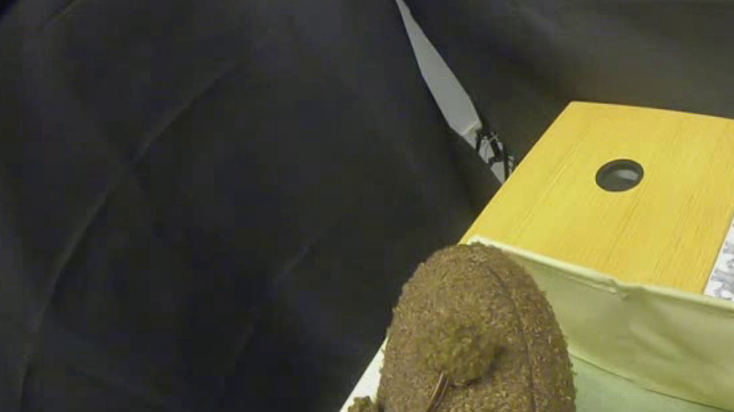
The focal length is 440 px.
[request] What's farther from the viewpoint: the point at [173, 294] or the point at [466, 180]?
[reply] The point at [466, 180] is deeper.
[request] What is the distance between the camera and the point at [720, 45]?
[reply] 39.5 cm or so.
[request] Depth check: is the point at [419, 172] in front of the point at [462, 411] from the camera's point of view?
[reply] no
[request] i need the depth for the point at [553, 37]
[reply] It's roughly 60.7 cm from the lens.
